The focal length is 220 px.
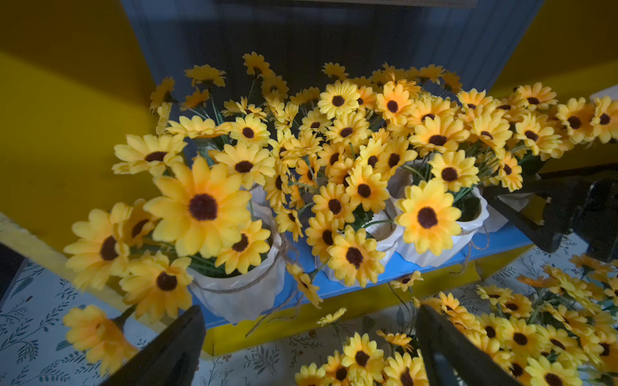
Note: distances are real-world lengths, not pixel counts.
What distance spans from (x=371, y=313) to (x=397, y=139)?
0.969 feet

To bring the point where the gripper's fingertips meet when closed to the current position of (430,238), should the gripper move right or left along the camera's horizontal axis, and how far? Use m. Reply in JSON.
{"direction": "right", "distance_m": 0.067}

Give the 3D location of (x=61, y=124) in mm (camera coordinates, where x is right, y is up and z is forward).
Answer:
(-132, 34, 115)

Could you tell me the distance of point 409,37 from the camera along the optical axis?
457mm

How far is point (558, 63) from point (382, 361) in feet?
1.32

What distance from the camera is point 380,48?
17.90 inches

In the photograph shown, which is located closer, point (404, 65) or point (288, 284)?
point (288, 284)

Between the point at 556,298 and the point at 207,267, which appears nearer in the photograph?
the point at 207,267

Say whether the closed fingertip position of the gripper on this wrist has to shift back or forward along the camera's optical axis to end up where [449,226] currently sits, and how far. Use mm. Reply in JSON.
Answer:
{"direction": "forward", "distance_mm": 27}

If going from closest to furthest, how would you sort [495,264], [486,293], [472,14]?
[486,293] < [495,264] < [472,14]

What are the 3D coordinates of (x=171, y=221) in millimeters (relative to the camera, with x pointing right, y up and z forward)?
(-51, -10, 80)

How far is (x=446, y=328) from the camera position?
0.08 metres

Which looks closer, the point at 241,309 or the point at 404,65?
the point at 241,309

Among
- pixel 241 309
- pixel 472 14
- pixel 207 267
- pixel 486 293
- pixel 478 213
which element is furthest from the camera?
pixel 472 14

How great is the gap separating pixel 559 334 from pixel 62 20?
1.595 ft

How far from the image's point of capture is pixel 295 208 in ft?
0.74

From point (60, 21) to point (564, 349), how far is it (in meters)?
0.49

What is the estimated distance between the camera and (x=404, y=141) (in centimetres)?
16.8

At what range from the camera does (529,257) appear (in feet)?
1.47

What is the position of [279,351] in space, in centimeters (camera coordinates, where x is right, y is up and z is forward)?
(-4.3, -22.1, 32.2)

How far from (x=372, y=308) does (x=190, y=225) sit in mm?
361

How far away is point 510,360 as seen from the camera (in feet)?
0.75

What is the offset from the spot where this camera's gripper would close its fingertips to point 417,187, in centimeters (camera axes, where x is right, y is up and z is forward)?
(5.9, 5.3, 2.3)

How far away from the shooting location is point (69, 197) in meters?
0.11

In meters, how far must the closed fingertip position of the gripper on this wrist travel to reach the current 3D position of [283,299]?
0.15

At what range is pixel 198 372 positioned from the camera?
0.988 ft

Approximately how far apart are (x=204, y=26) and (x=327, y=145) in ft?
1.04
